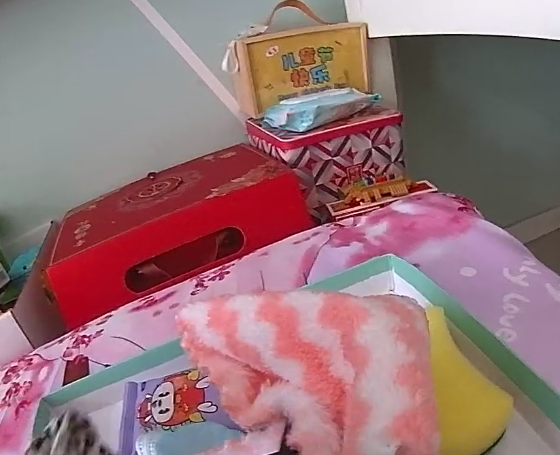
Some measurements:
Going straight from the pink-and-white fluffy cloth at x=327, y=370 to the spot at pixel x=257, y=157 covers 21.5 inches.
Depth-wise, the spot at pixel x=149, y=158 exceeds the spot at pixel x=313, y=268 by 13.4 inches.
Of the spot at pixel x=248, y=346 and the spot at pixel x=478, y=427, the more distant from the viewpoint is the spot at pixel x=478, y=427.
The depth of the pink-and-white fluffy cloth at x=327, y=370 is 4.1 inches.
The distance from the camera to the spot at pixel x=220, y=192 is 20.3 inches.
